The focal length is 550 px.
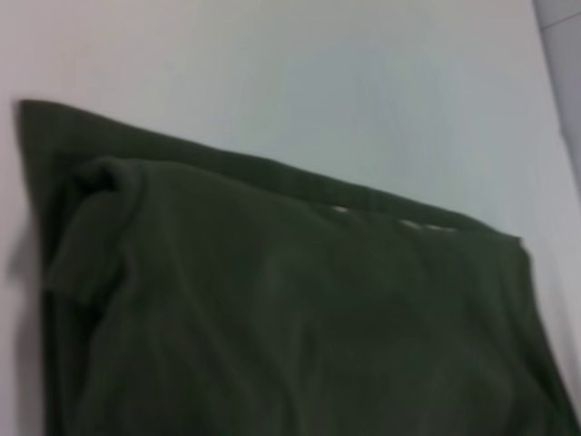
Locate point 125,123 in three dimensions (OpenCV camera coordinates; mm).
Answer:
(-69, -43, 242)

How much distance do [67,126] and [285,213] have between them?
108 mm

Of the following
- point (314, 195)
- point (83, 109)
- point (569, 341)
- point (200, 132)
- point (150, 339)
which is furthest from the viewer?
point (569, 341)

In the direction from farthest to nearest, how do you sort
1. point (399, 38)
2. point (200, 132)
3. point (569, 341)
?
point (569, 341)
point (399, 38)
point (200, 132)

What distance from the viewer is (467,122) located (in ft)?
1.918

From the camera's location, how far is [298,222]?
0.284 metres

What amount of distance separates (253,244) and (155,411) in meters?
0.082

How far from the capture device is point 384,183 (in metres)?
0.416

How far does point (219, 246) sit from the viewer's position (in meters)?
0.228

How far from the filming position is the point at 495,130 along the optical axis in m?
0.648

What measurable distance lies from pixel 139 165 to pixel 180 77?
91 mm

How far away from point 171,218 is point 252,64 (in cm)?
15.3

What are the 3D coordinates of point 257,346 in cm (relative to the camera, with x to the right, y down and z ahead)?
(-1.1, 5.2, 23.0)

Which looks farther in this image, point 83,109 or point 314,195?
point 314,195

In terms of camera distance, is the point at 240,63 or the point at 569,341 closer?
the point at 240,63

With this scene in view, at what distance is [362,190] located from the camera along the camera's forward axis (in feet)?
1.265

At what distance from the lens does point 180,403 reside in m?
0.199

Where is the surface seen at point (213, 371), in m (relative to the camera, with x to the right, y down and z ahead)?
(-0.027, 0.056, 0.209)

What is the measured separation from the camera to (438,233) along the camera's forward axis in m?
0.446

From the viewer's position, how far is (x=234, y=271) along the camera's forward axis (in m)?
0.231

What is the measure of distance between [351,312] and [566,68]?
2.642 ft

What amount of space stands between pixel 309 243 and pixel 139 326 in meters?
0.120

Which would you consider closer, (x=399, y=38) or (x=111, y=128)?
(x=111, y=128)
